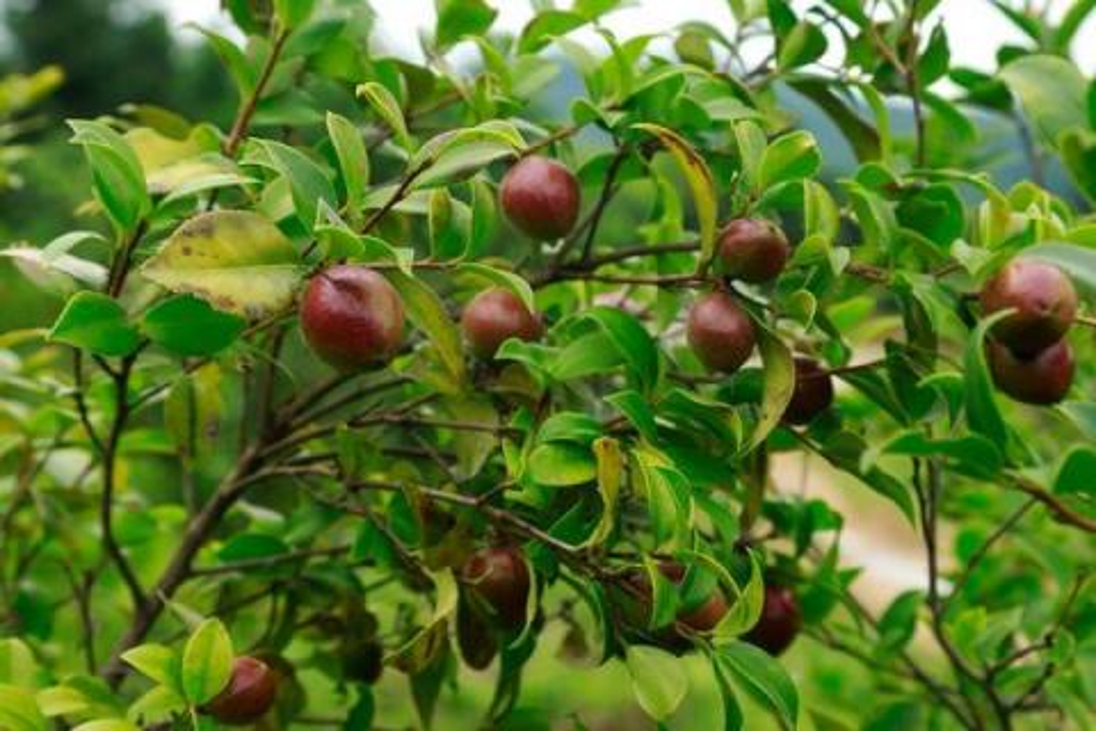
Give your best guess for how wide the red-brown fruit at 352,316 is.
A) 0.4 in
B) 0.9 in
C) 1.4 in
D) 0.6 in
C) 1.4 in
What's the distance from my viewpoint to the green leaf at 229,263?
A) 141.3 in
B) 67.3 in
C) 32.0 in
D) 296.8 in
C) 32.0 in
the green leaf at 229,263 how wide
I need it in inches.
1.4 in
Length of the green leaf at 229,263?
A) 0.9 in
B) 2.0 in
B) 2.0 in
